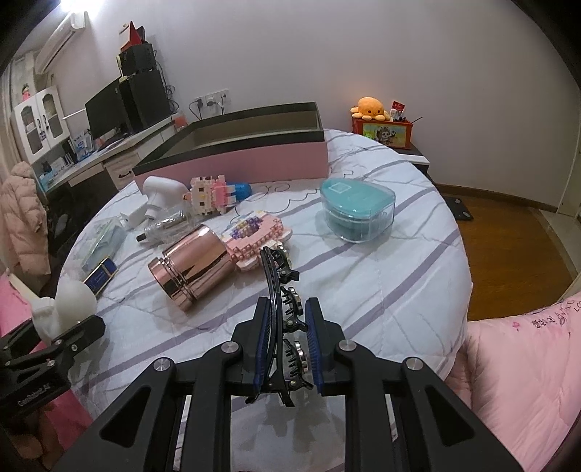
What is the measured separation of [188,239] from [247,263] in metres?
0.047

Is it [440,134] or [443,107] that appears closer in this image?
[443,107]

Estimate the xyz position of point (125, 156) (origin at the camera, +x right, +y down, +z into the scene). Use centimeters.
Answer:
(-86.3, -49.6, 89.8)

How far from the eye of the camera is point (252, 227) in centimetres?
17.6

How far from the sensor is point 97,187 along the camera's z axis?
171.9cm

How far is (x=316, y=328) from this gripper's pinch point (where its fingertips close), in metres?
0.045

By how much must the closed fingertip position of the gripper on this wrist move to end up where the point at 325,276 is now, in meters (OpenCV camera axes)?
(0.027, -0.017, 0.030)

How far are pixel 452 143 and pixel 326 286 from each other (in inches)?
65.97

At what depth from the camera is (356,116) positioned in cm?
99.6

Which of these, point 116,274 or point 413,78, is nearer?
point 116,274

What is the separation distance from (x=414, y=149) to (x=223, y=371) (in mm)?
1375

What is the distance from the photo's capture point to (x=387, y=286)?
0.145 metres

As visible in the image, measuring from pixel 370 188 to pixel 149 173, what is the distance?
11.50 inches

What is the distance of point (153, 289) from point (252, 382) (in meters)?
0.155

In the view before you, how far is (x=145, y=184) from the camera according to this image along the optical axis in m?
0.227

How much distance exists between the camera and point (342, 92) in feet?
3.475

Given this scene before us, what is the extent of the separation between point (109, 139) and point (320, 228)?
194.6 cm

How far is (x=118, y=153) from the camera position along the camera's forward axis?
88.2 centimetres

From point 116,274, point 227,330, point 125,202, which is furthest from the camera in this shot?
point 125,202

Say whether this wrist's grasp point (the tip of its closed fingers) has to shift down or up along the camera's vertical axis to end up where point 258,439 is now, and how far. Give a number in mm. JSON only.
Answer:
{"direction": "down", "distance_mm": 66}

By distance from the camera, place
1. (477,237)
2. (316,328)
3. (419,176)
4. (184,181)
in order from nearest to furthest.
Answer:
(316,328)
(419,176)
(184,181)
(477,237)

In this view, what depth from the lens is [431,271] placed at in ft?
0.479

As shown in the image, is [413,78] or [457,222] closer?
[413,78]

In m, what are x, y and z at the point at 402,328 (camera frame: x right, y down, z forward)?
(0.073, 0.050, 0.121)

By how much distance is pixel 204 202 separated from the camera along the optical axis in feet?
0.749

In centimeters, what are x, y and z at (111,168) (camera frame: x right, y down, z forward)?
(-101.6, -47.0, 94.4)

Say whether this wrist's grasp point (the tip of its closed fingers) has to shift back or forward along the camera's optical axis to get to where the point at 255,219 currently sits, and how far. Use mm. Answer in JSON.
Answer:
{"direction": "forward", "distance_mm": 53}
